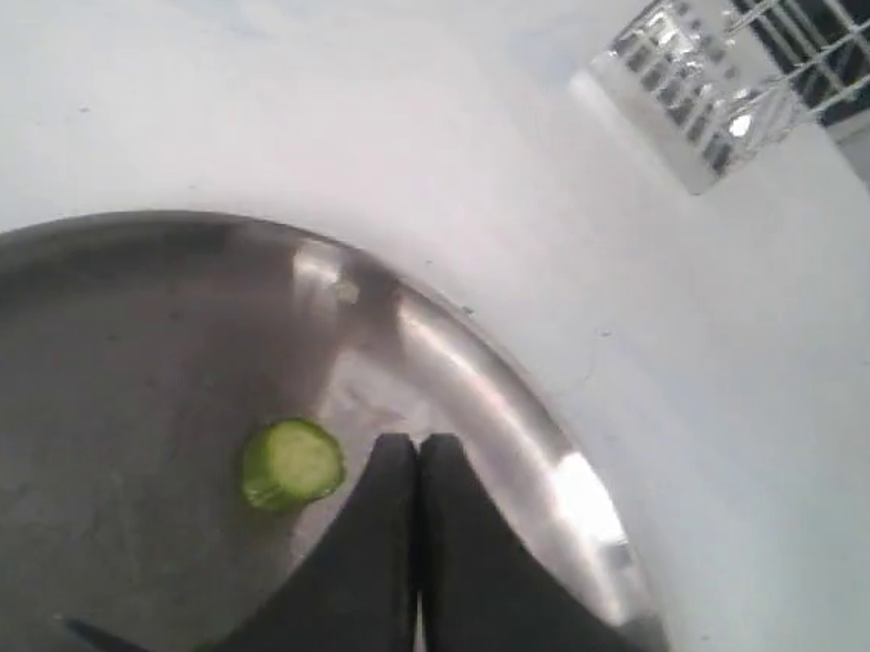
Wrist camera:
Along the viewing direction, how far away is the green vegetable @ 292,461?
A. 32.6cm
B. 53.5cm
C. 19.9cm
C. 19.9cm
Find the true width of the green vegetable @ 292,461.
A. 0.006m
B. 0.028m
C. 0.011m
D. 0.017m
B. 0.028m
